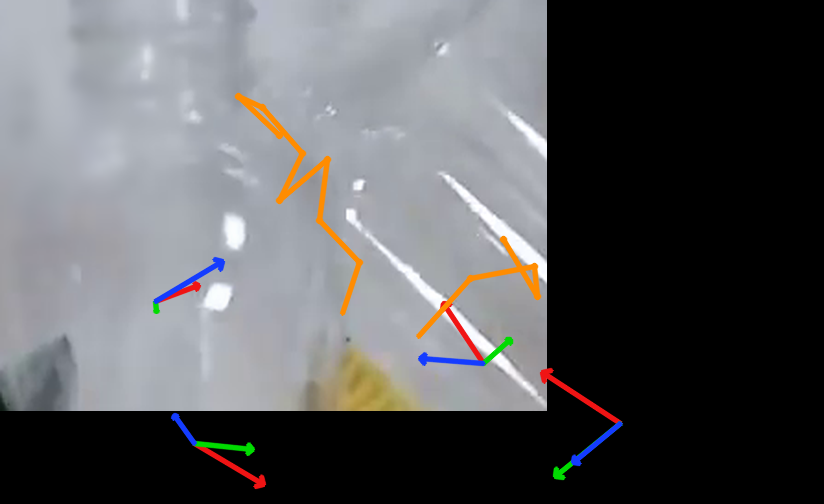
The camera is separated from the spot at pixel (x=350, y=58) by twenty-two centimetres.
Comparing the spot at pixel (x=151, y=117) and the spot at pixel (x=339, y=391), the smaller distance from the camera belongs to the spot at pixel (x=339, y=391).
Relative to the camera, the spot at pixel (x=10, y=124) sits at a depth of twenty centimetres.
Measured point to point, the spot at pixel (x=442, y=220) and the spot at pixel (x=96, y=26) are ten centimetres apart.
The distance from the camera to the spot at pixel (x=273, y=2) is twenty-two centimetres.
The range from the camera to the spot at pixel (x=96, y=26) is twenty-one centimetres.
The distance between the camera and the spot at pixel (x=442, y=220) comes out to twenty-two centimetres.
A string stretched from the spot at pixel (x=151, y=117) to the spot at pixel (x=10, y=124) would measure four centimetres.
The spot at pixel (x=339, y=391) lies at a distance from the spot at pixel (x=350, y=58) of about twelve centimetres.
